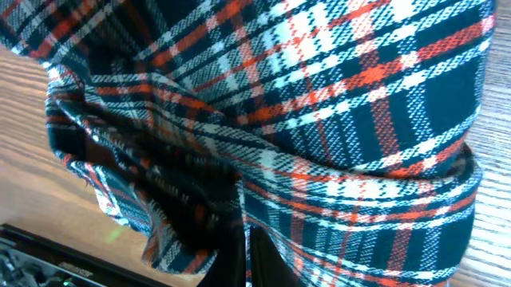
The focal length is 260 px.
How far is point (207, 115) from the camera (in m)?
0.105
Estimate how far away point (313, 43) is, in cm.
8.2
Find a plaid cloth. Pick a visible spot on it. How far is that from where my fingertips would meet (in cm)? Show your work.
Where the fingertips would meet: at (252, 237), depth ≈ 9.5 cm
Plaid cloth: at (270, 115), depth ≈ 9.7 cm
Ahead = object depth − fingertip depth = 9.7 − 9.5 = 0.2 cm
Right of the fingertips ≈ 0.7 cm
Down from the fingertips ≈ -4.5 cm
Total distance = √(ahead² + right² + down²) = √(0.2² + 0.7² + (-4.5)²) = 4.6 cm
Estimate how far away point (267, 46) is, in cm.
8.7
